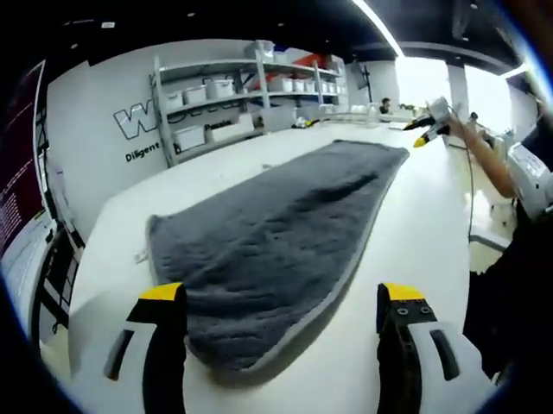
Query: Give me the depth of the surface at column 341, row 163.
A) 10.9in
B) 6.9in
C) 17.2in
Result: C
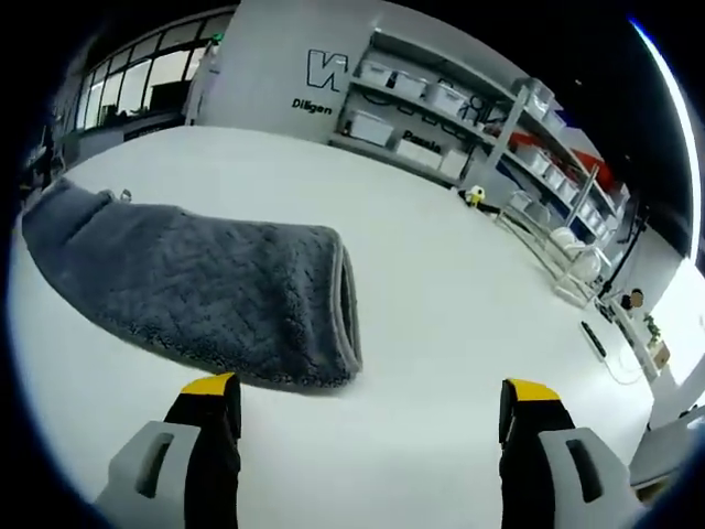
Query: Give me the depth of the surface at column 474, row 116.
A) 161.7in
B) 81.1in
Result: B
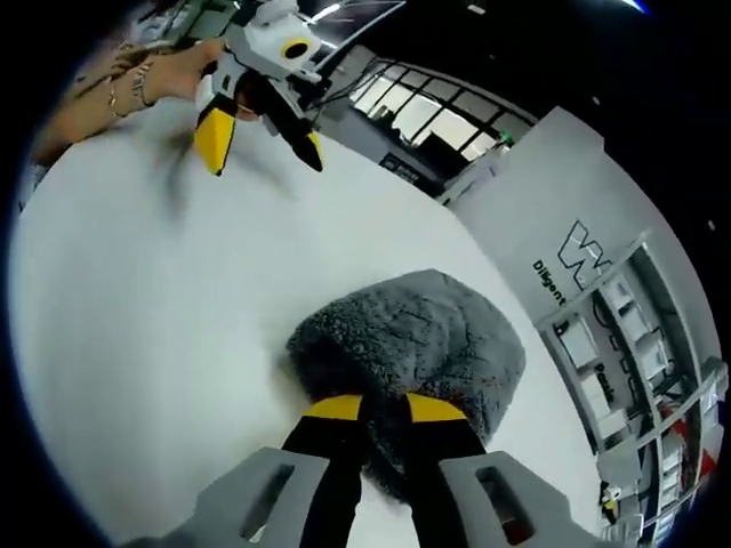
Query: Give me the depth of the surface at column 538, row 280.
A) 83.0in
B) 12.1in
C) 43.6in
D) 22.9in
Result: A
